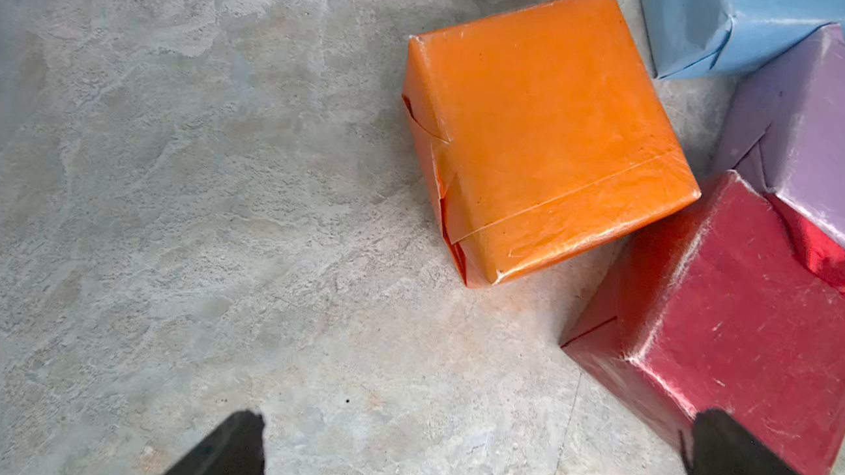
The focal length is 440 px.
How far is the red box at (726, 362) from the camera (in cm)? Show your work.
True size ≈ 12.4 cm
Edge pixels: (662, 436), (807, 271)
Size in pixels = √((807 − 662)² + (436 − 271)²) = 220 px
Distance = focal length × true size / size in pixels = 440 × 12.4 / 220 = 24.8 cm
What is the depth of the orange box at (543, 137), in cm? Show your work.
True size ≈ 12.9 cm
Edge pixels: (500, 15), (584, 250)
Size in pixels = √((584 − 500)² + (250 − 15)²) = 250 px
Distance = focal length × true size / size in pixels = 440 × 12.9 / 250 = 22.7 cm
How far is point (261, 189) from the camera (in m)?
0.274
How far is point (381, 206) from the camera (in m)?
0.288
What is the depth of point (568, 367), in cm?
29.2
